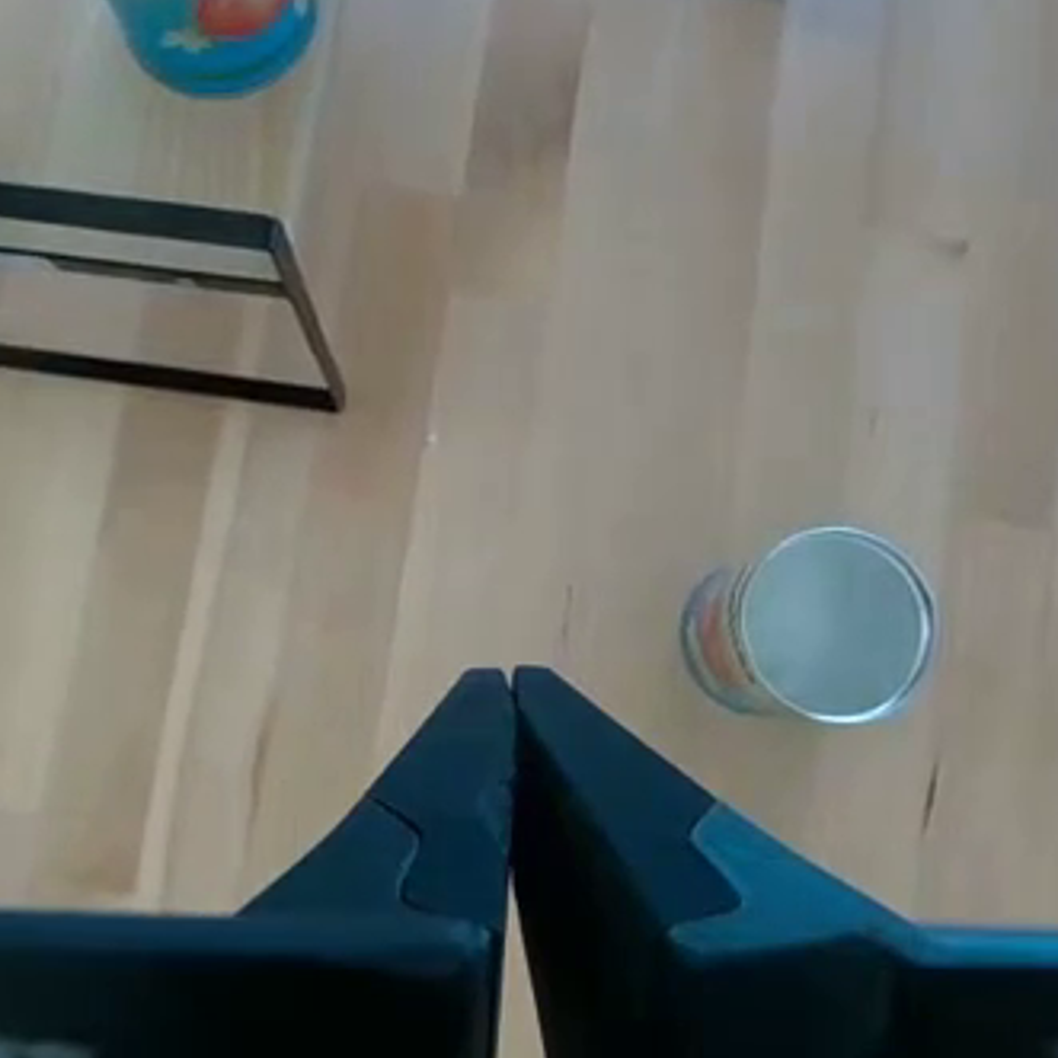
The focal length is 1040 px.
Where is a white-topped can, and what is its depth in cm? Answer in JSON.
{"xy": [803, 621], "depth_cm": 36.1}
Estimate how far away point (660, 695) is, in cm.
45.3
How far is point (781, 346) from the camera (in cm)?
47.4
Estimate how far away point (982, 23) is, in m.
0.49
